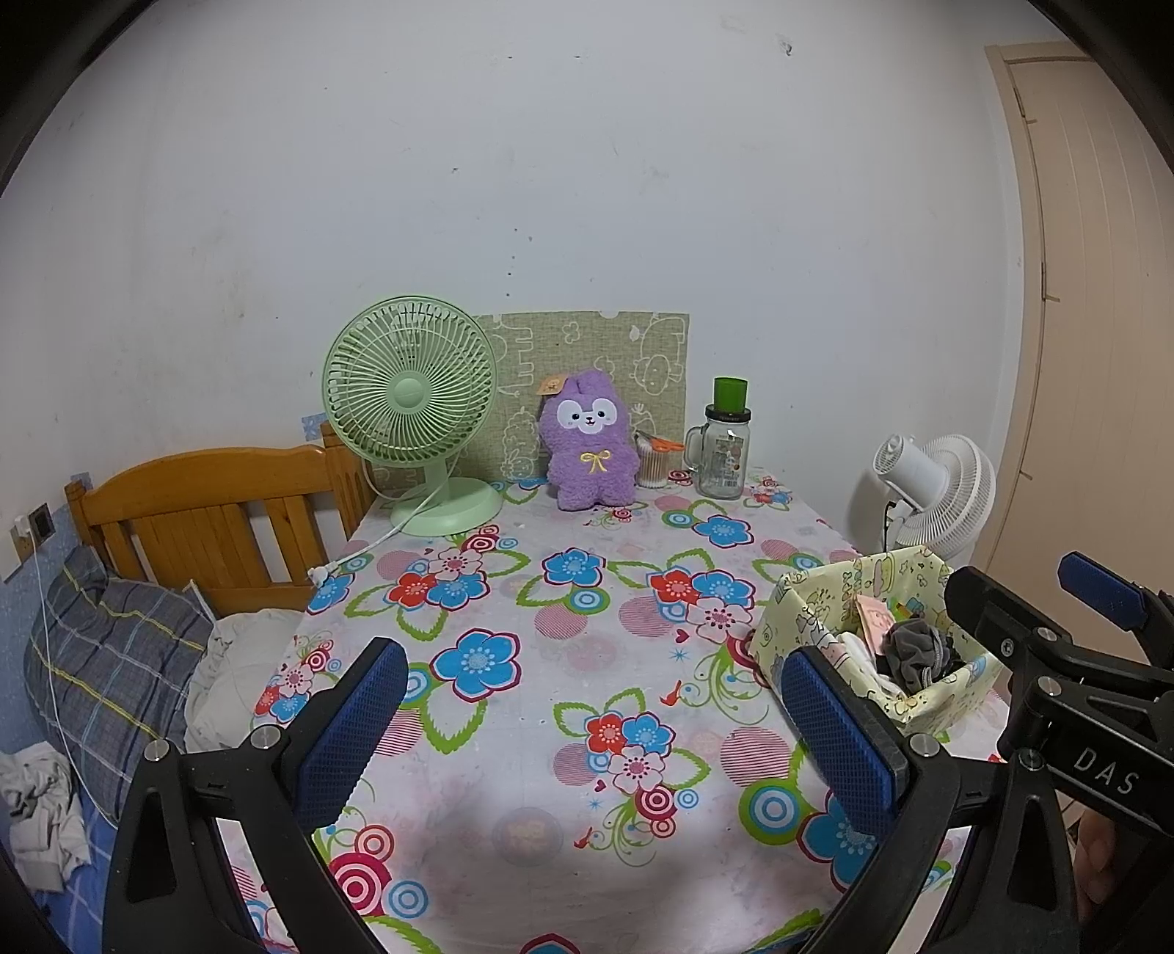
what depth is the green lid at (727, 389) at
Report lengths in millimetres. 631 millimetres
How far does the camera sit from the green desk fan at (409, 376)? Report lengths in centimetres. 46.1 centimetres
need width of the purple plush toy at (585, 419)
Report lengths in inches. 4.8 inches
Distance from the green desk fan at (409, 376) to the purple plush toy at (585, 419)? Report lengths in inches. 10.9 inches
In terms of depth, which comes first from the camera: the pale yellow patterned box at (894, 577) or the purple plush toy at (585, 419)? the pale yellow patterned box
